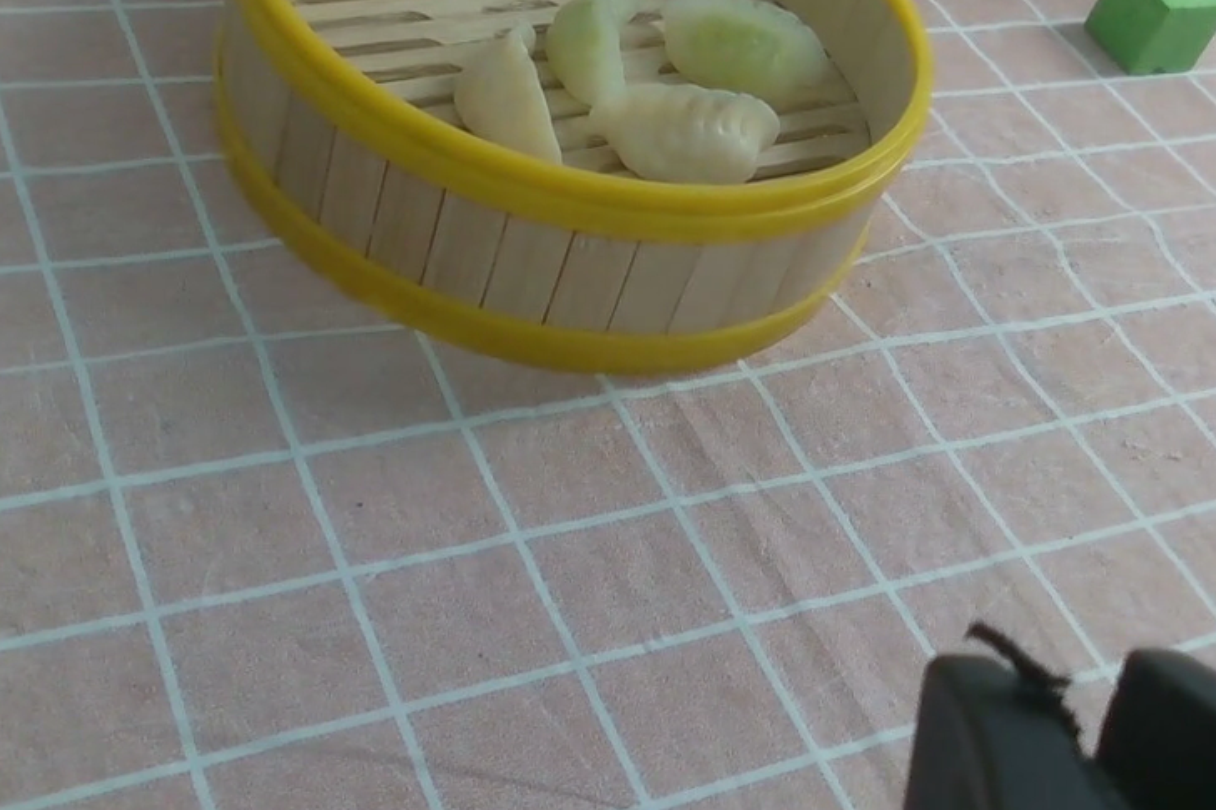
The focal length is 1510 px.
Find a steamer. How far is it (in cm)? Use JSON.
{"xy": [538, 253], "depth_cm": 40.1}
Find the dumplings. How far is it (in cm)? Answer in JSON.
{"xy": [685, 132], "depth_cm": 44.2}
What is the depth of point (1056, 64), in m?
0.661
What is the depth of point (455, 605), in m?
0.379
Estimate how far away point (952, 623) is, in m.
0.417
